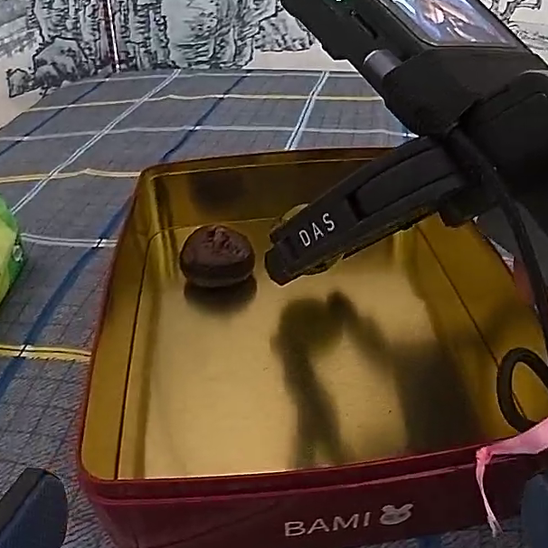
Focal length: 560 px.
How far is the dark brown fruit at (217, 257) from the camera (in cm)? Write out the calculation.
Physical size ≈ 3.5 cm
Opposite edges: (217, 224), (217, 288)
Size in the image = 288 - 224 = 64 px
Distance from the camera = focal length * physical size / size in the image = 560 * 3.5 / 64 = 30.6 cm
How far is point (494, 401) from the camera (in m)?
0.239
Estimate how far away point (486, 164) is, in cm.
14.6
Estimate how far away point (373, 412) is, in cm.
24.2
